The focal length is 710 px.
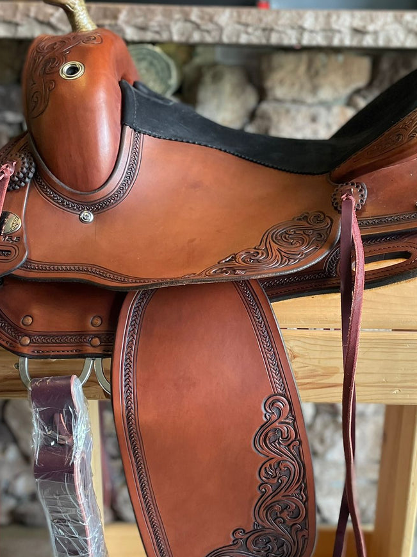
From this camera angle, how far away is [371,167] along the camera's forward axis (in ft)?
2.62

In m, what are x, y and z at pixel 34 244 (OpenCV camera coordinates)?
(-0.19, -0.04, 0.81)

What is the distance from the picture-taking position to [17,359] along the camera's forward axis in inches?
34.5

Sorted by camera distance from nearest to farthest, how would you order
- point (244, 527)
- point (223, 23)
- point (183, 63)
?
point (244, 527) → point (223, 23) → point (183, 63)

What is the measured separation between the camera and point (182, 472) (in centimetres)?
76

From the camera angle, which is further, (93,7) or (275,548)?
(93,7)

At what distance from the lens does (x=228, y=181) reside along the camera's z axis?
867mm

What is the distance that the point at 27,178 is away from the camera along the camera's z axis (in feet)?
2.78

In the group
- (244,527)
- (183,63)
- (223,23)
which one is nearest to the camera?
(244,527)

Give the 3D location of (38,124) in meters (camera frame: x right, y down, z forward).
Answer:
(-0.19, -0.18, 0.85)

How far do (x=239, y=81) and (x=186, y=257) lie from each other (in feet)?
2.69

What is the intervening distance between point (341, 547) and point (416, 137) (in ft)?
1.54

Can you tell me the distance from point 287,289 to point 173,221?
15cm

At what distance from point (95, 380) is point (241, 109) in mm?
841

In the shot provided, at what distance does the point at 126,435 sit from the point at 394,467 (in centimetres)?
63

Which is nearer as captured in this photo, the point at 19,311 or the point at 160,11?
the point at 19,311

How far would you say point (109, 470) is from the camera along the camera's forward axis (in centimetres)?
174

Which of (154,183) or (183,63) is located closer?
(154,183)

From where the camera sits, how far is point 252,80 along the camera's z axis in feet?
4.94

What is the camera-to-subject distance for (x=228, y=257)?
76 cm

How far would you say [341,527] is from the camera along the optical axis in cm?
79

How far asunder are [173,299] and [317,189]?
22 centimetres

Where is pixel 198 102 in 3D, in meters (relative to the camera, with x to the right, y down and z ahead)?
(-0.02, -0.36, 1.49)
